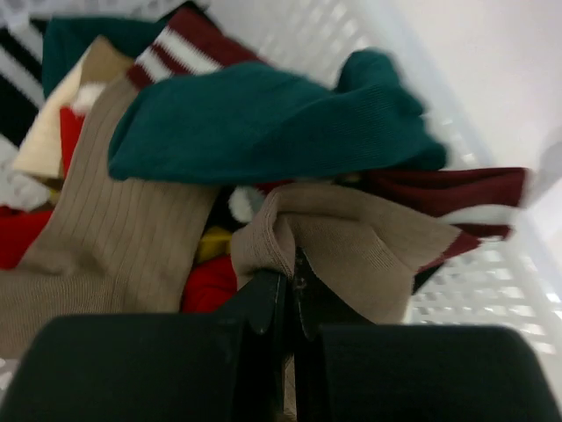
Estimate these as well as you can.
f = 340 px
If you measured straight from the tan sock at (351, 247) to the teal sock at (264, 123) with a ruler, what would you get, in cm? 5.9 cm
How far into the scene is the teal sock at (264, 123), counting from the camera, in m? 0.123 m
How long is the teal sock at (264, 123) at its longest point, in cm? 13.1 cm
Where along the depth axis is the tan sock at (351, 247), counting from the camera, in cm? 13.7 cm
